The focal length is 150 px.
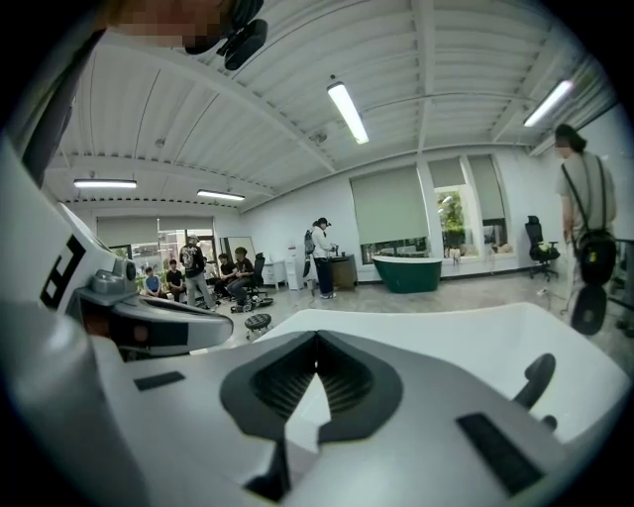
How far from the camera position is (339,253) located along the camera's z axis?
363.8 centimetres

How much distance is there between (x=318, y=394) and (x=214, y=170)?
3655 mm

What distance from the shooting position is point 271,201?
434.1 cm

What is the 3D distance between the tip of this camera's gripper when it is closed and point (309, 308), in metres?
2.522

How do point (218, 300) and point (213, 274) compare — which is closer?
point (218, 300)

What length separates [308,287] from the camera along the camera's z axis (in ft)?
12.024

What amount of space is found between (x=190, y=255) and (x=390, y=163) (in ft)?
14.970

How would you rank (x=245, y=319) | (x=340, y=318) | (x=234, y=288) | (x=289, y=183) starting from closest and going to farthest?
(x=340, y=318) → (x=245, y=319) → (x=234, y=288) → (x=289, y=183)

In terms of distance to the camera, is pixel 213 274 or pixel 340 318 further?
pixel 213 274

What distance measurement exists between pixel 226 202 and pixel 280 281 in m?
3.072

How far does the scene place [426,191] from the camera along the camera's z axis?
259.0cm

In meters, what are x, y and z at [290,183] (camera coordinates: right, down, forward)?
(-0.736, -1.919, 3.713)

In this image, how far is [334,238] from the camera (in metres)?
3.652

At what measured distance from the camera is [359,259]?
3467mm

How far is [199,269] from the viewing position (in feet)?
8.174

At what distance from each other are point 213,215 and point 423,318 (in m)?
5.480

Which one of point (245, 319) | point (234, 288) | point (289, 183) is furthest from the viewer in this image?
point (289, 183)

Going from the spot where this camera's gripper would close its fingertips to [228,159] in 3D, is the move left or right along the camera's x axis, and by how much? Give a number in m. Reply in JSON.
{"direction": "left", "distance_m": 1.660}

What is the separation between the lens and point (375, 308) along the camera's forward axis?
210.6 centimetres

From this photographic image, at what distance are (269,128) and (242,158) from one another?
3.010 feet

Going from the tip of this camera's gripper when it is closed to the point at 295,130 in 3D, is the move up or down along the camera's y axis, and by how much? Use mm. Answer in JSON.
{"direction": "up", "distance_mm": 1918}

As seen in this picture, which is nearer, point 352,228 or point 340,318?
point 340,318

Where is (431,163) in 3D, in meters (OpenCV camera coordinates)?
(2.415, -1.969, 2.447)

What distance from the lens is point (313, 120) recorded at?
1.758m

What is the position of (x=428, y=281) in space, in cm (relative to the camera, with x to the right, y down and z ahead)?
(187.5, 44.4, 219.7)

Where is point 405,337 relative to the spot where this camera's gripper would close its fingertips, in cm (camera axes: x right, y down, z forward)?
(43.9, 35.1, 51.9)

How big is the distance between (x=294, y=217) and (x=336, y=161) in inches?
71.31
